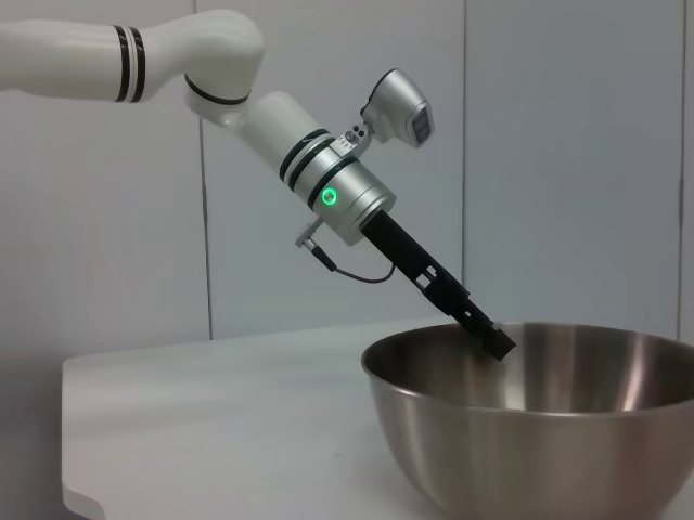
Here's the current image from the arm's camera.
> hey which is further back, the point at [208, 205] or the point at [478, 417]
point at [208, 205]
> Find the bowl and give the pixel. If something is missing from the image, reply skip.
[543, 423]
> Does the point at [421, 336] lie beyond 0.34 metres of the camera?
yes
